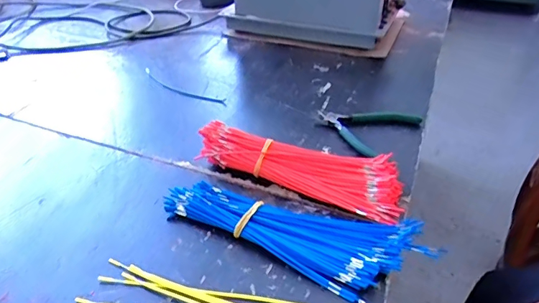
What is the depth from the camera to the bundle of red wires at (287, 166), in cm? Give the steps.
Edge pixels: (200, 151), (403, 191)
Actual span across the view ≈ 25.6 cm
Span in the image = √((403 - 200)² + (191 - 151)²) = 207 px
Focal length ≈ 450 px
Depth = focal length × actual span / span in the image = 450 × 25.6 / 207 = 55.7 cm
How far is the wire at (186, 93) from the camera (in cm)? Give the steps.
Edge pixels: (146, 74), (226, 105)
Actual span across the view ≈ 14.8 cm
Span in the image = √((226 - 146)² + (105 - 74)²) = 86 px
Depth = focal length × actual span / span in the image = 450 × 14.8 / 86 = 77.4 cm
